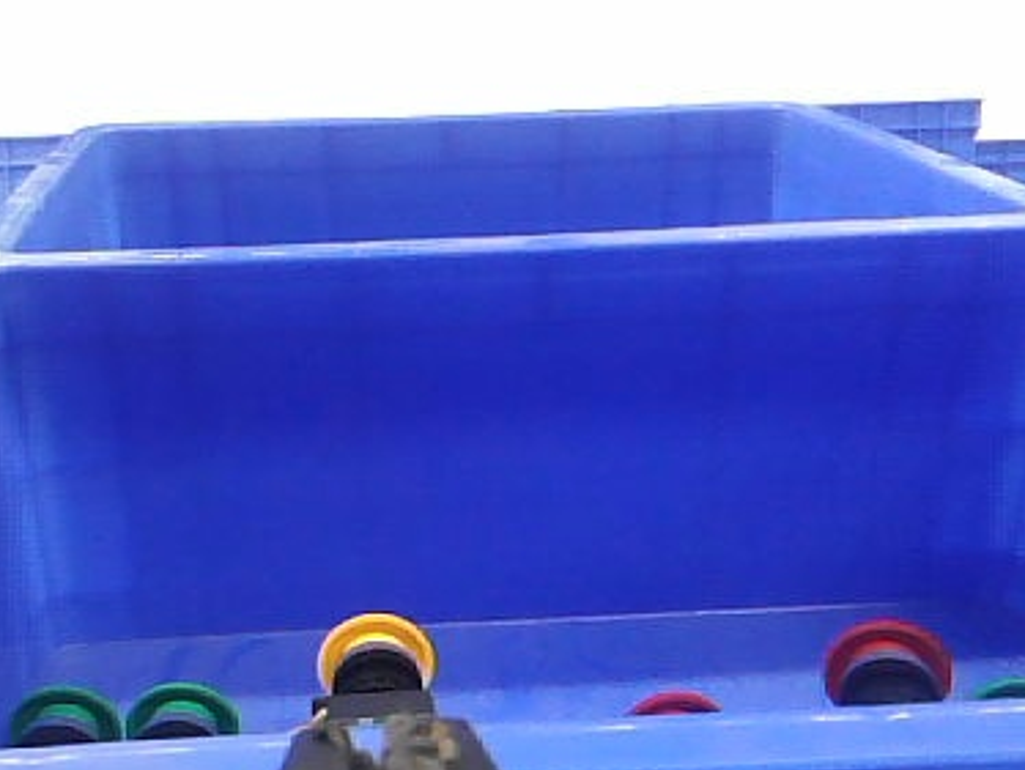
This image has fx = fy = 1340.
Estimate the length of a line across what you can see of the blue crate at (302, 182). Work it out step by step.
Physical size ≈ 43.0 cm
Edge pixels: (18, 192), (949, 160)
Size in the image = √((949 − 18)² + (192 − 160)²) = 932 px
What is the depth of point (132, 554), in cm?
53.1
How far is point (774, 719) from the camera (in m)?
0.216
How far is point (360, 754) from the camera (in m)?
0.110
